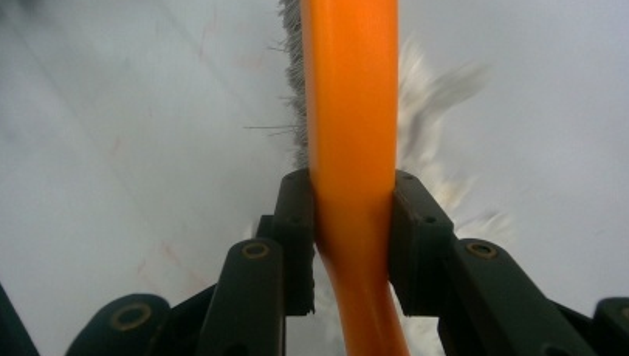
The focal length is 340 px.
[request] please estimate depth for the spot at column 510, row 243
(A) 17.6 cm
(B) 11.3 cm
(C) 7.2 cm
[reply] A
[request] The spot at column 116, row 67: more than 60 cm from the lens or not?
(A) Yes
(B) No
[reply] B
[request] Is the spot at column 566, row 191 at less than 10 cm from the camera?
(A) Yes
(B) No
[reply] B
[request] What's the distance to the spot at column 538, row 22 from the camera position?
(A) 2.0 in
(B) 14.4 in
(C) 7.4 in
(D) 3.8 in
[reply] C
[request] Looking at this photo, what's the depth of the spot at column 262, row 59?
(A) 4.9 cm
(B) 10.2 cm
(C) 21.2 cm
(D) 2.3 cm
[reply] C
